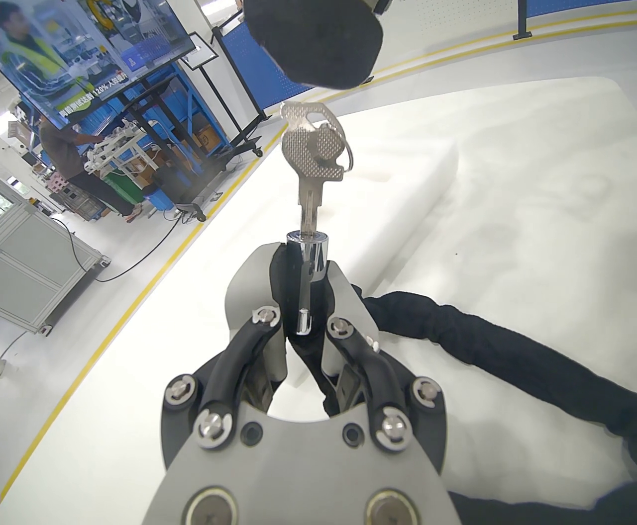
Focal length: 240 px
Query: Q: distance between the chrome lock cylinder at [309, 248] and the silver flat-headed key at [313, 154]? Round it.
Result: 0.04 m
Query: So how far away from us is the chrome lock cylinder at [309, 248] in this picture? Round it.
Result: 0.11 m
Query: Estimate depth: point [200, 287]. Round it.
Result: 0.27 m
Query: For this photo, is point [67, 260] or the silver flat-headed key at [313, 154] closer to the camera?
Result: The silver flat-headed key at [313, 154]
Query: From the camera's point of view, is point [456, 439] more than 0.3 m away?
Result: No
Query: Check if point [192, 323] is closer to camera than point [183, 67].
Result: Yes
